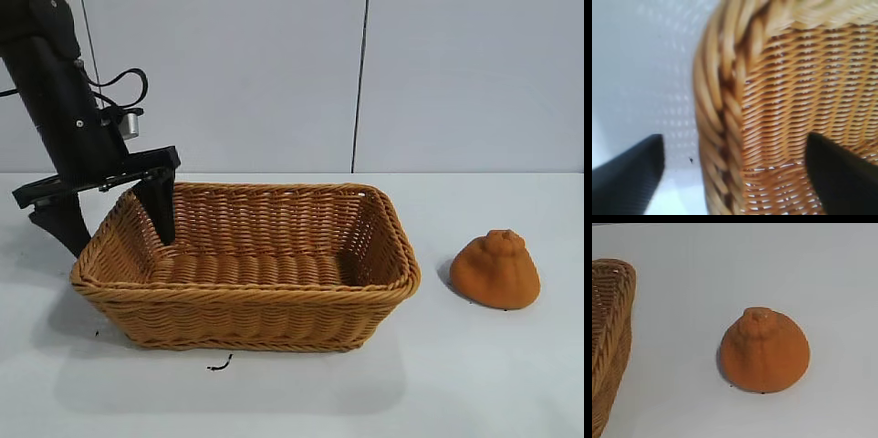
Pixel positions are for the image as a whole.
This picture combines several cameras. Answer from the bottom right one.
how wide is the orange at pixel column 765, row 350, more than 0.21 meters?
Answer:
no
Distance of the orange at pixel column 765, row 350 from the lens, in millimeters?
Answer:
498 millimeters
